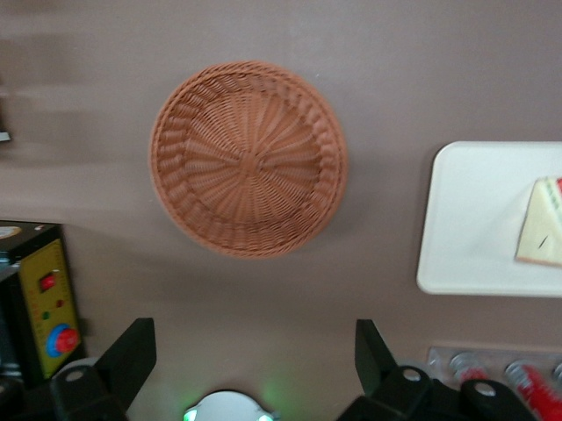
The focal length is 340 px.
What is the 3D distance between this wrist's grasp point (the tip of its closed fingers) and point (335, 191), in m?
0.359

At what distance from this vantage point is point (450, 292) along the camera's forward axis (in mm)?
602

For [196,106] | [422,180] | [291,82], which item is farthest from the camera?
[422,180]

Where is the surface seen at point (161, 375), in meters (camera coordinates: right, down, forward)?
(-0.257, 0.338, 0.712)

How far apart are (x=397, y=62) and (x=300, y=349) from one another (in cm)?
53.5

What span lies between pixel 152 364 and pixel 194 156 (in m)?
0.439

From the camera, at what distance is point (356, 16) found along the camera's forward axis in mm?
477

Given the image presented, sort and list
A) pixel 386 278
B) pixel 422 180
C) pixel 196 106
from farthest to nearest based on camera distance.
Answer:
pixel 386 278 → pixel 422 180 → pixel 196 106

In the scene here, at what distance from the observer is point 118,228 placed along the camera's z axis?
0.605 metres

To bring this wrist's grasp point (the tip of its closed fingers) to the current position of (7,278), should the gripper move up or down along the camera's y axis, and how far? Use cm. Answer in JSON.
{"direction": "down", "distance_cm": 4.0}

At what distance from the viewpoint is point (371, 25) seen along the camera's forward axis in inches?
18.90

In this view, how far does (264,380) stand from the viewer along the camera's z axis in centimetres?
70.1

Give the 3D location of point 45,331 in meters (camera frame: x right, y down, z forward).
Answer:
(-0.407, 0.198, 0.578)

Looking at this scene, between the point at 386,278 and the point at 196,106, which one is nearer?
the point at 196,106

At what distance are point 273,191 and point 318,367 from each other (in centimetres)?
37.7

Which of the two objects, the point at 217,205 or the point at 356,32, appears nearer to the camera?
the point at 356,32

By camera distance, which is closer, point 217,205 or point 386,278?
point 217,205

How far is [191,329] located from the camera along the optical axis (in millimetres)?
668

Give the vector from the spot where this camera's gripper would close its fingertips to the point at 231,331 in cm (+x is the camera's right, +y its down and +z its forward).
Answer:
(-9.0, 17.7, 50.2)

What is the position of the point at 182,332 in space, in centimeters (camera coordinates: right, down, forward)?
(-20.0, 23.4, 67.2)

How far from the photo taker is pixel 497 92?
1.636 ft

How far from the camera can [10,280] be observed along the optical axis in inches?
19.70

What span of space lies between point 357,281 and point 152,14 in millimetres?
537

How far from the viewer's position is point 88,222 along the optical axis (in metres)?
0.604

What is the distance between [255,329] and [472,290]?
0.403 meters

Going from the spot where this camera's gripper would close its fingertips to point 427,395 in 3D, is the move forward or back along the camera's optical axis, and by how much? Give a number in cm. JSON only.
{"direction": "back", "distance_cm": 6.8}

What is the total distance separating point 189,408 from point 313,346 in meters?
0.319
